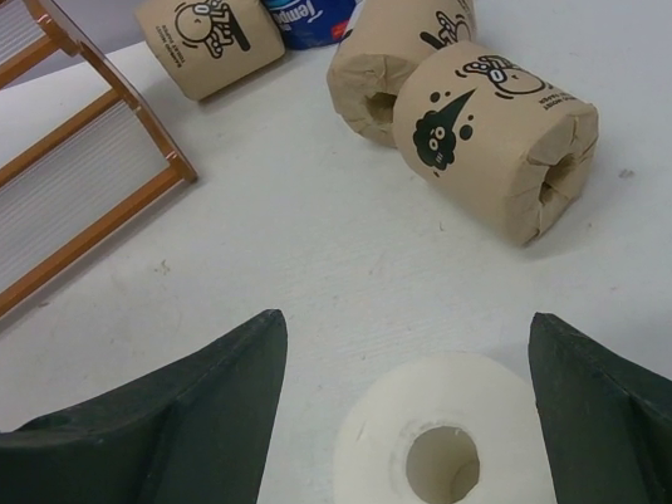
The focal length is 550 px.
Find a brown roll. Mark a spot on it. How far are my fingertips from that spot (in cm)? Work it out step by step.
Where the fingertips would meet: pixel (405, 322), depth ≈ 14.9 cm
Brown roll: pixel (211, 33), depth ≈ 51.6 cm
Forward = object depth − fingertip depth = 51.6 − 14.9 = 36.7 cm
Right of the fingertips ≈ -19.2 cm
Down from the fingertips ≈ -23.0 cm
Straight-line distance = √(forward² + right² + down²) = √(36.7² + (-19.2)² + (-23.0)²) = 47.4 cm
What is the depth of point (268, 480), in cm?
37.0
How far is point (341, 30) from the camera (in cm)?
56.6
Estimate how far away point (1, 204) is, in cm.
58.6
